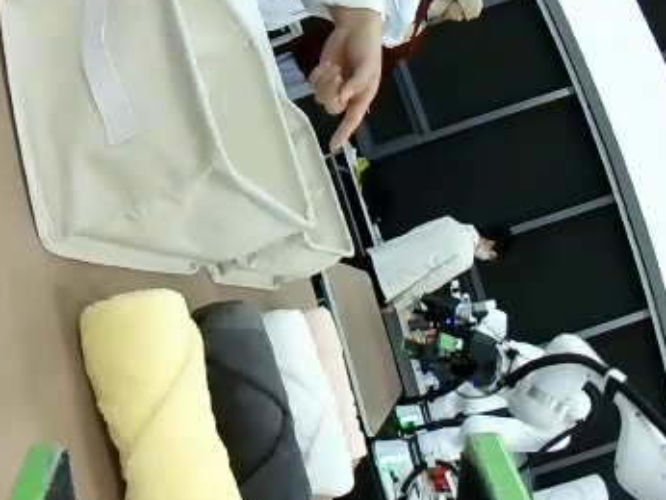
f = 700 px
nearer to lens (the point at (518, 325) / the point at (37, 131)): the point at (37, 131)
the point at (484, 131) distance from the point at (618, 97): 89 cm
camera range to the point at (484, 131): 432 cm
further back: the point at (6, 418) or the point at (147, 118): the point at (147, 118)
